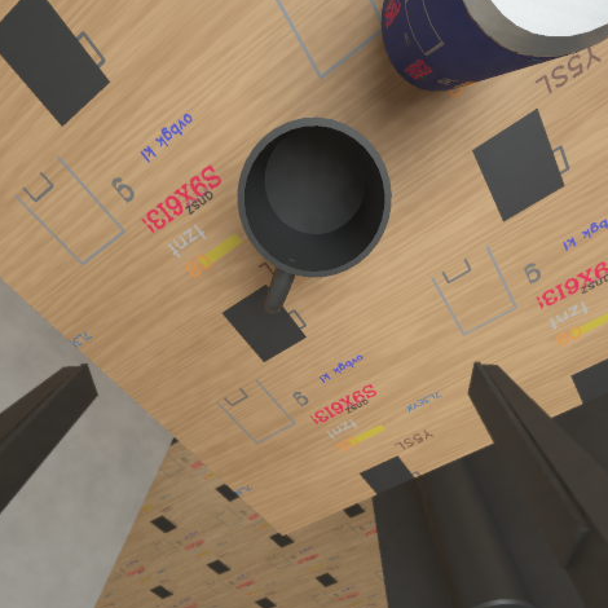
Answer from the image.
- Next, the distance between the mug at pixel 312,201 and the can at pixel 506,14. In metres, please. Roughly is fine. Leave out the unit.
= 0.15
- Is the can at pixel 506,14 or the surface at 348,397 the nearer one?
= can at pixel 506,14
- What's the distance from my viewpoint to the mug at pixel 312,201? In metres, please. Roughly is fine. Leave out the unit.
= 0.24
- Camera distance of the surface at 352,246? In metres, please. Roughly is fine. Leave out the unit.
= 0.20
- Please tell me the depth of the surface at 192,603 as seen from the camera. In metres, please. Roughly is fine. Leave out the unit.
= 1.65
